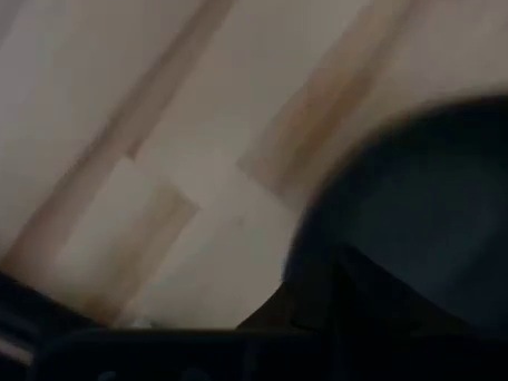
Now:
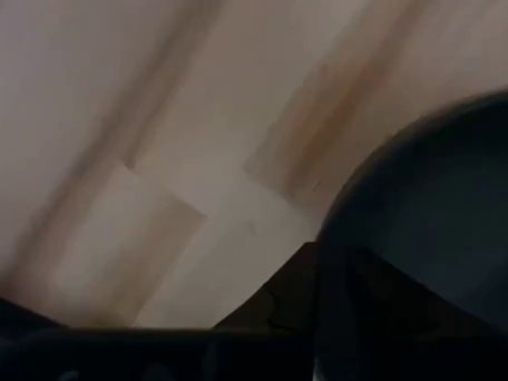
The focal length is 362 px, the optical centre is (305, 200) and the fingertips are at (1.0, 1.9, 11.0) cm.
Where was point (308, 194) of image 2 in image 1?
[297, 193]
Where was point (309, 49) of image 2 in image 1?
[308, 50]
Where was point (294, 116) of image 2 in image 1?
[287, 120]
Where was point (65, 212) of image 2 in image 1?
[69, 199]
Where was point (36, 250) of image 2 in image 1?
[40, 232]
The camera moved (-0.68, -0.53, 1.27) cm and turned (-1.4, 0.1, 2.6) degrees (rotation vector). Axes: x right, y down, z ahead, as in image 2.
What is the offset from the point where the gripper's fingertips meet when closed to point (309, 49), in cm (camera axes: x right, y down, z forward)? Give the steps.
In image 1: (308, 50)
Lens distortion: small
Corrected for the turn = (308, 50) rotated by (1.4, -0.1, -2.6) degrees = (300, 40)
Shift in x = 300 - 309 = -9 px, too small to triangulate
Depth by eye: about 15.2 cm
Right of the camera = (x - centre x) * depth / focal length = (309 - 305) * 15.2 / 362 = 0.2 cm
Down from the camera = (y - centre y) * depth / focal length = (49 - 200) * 15.2 / 362 = -6.3 cm
Offset = (right, down, depth) - fingertips = (0.2, -6.3, 15.2) - (1.0, 1.9, 11.0) = (-0.8, -8.2, 4.2) cm
Between the fingers? no
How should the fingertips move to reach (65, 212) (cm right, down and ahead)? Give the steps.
In image 1: (69, 199)
Lens distortion: small
Corrected for the turn = (69, 199) rotated by (1.4, -0.1, -2.6) degrees = (68, 201)
Shift in y = 201 - 212 = -11 px
Pixels from centre = 201 - 200 = 1 px
Depth = (focal length * move down - pixels from centre * move ahead) / shift = (362 * (-0.53) - 1 * 1.27) / (-11) = (-191.86 - 1.27) / (-11) = -193.13 / (-11) = 17.6 cm
Right of the camera: about -11.9 cm
Down from the camera: about 0.6 cm
Offset = (right, down, depth) - fingertips = (-11.9, 0.6, 17.6) - (1.0, 1.9, 11.0) = (-12.9, -1.3, 6.6) cm
Between the fingers? no
